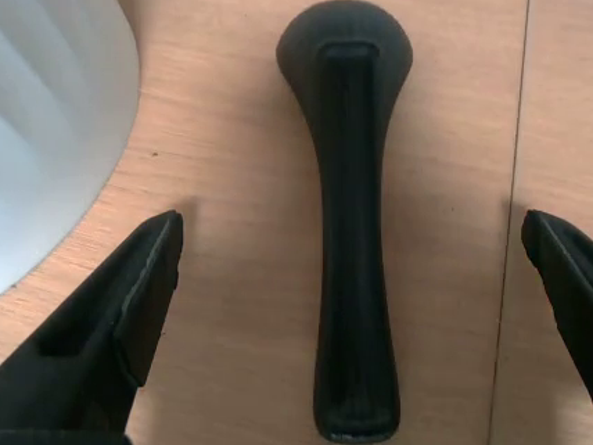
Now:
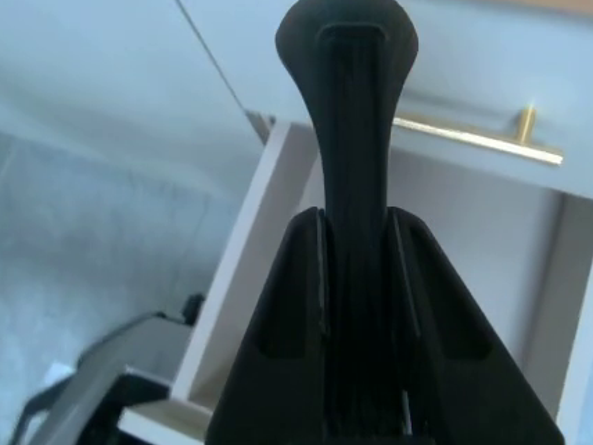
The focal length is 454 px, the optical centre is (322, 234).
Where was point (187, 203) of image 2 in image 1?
hidden
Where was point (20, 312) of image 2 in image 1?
out of view
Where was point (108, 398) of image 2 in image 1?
out of view
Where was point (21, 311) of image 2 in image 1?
out of view
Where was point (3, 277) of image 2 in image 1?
out of view
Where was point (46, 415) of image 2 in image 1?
out of view
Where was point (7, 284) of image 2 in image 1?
out of view
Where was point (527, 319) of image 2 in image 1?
out of view
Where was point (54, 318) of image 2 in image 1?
out of view
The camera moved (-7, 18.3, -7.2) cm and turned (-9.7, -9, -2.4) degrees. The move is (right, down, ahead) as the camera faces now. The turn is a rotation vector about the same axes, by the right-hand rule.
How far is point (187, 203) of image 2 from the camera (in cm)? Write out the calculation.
In image 1: hidden, so can't triangulate
Depth ≈ 99.5 cm
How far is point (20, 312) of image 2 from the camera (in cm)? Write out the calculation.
In image 1: out of view, so can't triangulate
Depth ≈ 110.4 cm
